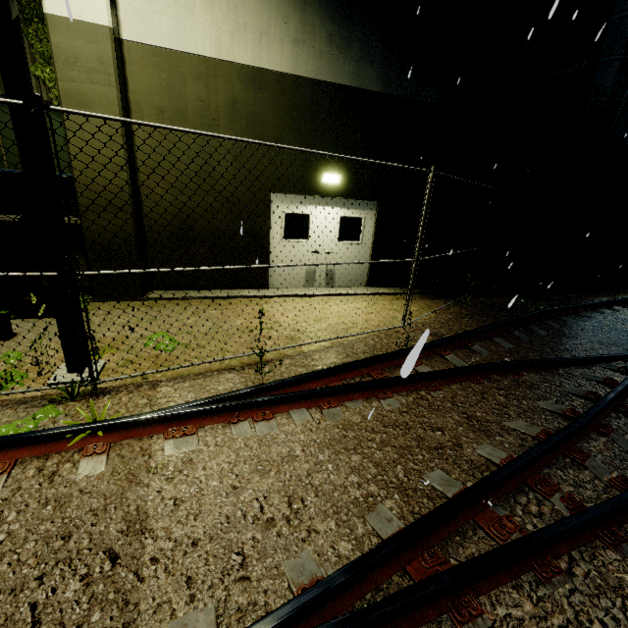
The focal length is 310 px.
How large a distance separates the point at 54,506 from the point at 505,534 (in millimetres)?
3406

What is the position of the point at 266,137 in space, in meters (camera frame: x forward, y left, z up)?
(7.33, 1.11, 4.11)

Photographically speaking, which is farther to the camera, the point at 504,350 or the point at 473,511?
the point at 504,350

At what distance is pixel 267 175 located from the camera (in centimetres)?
762

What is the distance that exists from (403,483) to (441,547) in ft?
1.87

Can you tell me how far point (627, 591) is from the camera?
2.12 meters

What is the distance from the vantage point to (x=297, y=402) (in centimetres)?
365

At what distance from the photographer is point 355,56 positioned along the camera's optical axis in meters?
7.31

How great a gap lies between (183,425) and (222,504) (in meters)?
1.01

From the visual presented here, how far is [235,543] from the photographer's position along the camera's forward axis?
2221mm

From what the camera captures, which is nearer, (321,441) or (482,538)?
(482,538)

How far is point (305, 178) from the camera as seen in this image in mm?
7914

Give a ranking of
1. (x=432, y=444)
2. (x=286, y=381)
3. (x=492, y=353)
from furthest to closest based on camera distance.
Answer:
(x=492, y=353) → (x=286, y=381) → (x=432, y=444)

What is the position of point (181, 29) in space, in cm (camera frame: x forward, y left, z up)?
(621, 263, 562)

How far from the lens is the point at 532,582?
6.93 ft

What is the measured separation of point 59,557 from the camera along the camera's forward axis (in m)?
2.06

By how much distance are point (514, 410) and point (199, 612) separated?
12.6ft

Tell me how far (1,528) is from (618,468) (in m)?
5.33

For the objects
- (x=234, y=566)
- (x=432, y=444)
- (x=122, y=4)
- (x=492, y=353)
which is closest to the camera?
(x=234, y=566)

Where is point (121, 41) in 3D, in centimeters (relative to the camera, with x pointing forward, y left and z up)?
(601, 369, 521)

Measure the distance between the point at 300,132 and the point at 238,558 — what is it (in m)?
8.07

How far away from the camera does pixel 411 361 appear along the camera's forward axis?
2.91 ft

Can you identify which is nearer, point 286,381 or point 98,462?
point 98,462
